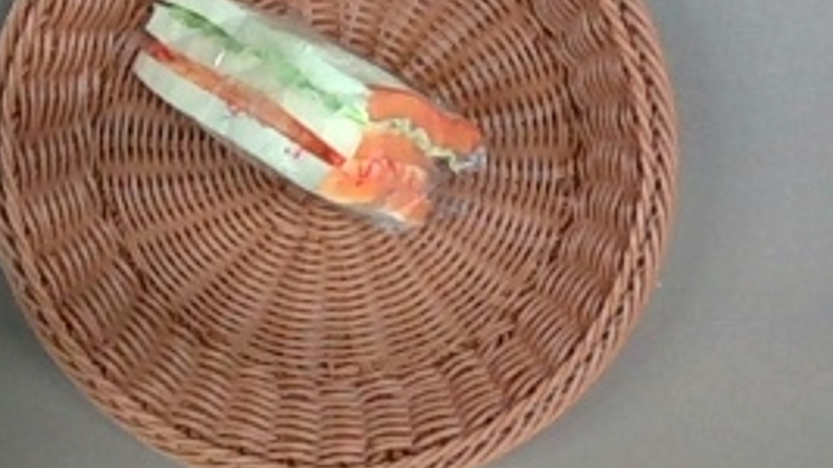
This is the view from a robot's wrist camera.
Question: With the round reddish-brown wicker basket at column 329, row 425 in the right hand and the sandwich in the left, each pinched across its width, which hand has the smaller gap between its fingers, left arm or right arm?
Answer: Left arm.

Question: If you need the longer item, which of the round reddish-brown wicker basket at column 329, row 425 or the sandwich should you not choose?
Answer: The sandwich.

